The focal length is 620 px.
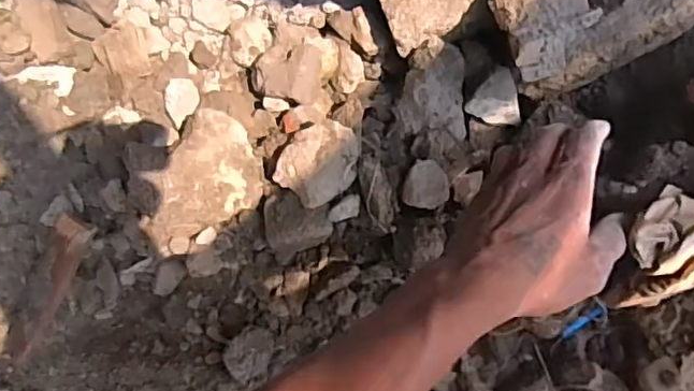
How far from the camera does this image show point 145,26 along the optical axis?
65.3 centimetres

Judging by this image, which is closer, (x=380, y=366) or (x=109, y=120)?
(x=380, y=366)

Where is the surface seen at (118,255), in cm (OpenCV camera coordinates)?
(-23.4, 6.1, 62.4)

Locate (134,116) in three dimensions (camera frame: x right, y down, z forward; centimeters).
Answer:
(-22.4, -8.4, 63.7)

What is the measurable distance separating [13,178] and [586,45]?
559 mm

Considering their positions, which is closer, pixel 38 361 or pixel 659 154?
pixel 659 154

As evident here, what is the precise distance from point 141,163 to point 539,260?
1.130 ft

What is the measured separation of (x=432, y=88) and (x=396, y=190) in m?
0.102

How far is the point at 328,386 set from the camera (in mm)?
259

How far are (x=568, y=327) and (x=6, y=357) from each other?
555 mm

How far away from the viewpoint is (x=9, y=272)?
0.642 meters

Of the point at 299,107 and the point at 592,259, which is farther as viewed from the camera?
the point at 299,107

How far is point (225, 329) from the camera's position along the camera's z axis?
61.2cm

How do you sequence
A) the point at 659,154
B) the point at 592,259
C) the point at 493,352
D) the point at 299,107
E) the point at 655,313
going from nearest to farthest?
the point at 592,259 → the point at 659,154 → the point at 655,313 → the point at 493,352 → the point at 299,107

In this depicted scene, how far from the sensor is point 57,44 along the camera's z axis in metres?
0.667

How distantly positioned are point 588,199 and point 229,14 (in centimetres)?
43.0

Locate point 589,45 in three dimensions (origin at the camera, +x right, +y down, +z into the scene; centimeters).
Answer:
(19.1, -11.9, 49.1)

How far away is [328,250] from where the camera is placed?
568 millimetres

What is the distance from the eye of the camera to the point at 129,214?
585 mm

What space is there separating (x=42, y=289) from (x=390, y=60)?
0.414m

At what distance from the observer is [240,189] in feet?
1.850

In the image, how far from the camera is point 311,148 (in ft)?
1.748

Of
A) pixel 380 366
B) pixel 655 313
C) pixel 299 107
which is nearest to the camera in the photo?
pixel 380 366
